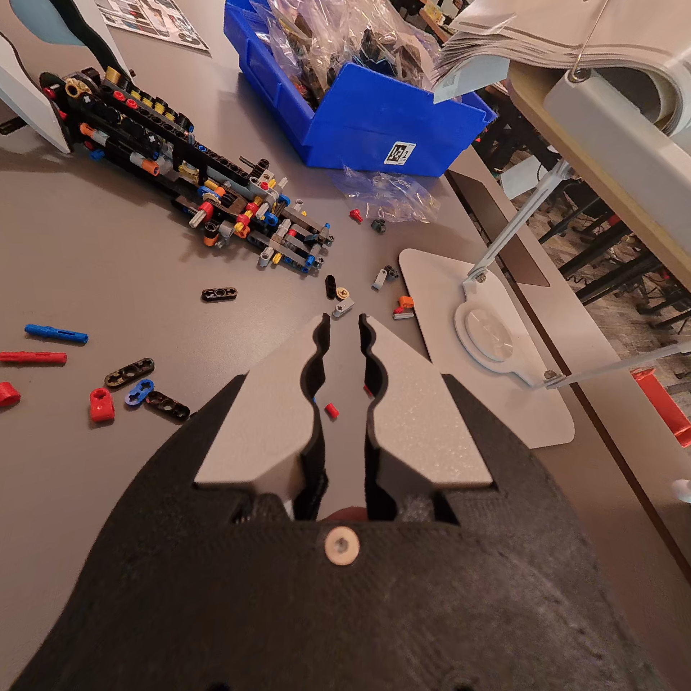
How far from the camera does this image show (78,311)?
0.162 metres

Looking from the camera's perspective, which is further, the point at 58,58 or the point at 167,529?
the point at 58,58

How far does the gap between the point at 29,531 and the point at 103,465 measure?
0.030m

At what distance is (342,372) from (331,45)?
0.347 m

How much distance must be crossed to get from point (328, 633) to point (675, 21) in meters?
0.294

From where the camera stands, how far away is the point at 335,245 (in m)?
0.286

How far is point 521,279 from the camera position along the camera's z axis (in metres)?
0.425

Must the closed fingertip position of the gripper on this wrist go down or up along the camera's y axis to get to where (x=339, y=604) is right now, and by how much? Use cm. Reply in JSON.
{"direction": "down", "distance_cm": 5.3}

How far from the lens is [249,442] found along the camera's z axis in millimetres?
72

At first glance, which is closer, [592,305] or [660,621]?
[660,621]

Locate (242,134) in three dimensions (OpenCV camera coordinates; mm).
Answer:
(-110, -226, 309)

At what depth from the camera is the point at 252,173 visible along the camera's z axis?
0.794ft

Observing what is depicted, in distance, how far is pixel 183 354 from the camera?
0.175 meters

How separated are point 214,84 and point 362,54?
6.92 inches

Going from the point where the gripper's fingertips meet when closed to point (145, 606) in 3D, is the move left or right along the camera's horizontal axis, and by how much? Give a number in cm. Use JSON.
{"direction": "left", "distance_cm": 3.0}

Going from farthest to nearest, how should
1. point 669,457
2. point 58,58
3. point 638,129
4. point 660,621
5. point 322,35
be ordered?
1. point 669,457
2. point 322,35
3. point 58,58
4. point 660,621
5. point 638,129

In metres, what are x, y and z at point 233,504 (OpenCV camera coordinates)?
(-0.023, 0.032, 0.059)

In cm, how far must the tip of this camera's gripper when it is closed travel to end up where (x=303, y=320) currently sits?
8.0

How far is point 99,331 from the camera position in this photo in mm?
162

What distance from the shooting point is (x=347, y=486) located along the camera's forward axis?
0.584 feet

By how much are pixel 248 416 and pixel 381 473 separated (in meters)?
0.038

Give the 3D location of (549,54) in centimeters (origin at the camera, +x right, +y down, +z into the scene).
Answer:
(13.1, -18.7, 18.6)

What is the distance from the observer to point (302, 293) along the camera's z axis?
23.8cm

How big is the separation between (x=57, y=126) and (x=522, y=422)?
41.5cm

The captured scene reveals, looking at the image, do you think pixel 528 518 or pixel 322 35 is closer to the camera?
pixel 528 518

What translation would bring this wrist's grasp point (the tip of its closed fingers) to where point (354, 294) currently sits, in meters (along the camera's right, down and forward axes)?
(0.007, -0.032, 0.111)

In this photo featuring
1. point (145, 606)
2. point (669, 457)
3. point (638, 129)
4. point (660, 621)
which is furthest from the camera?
point (669, 457)
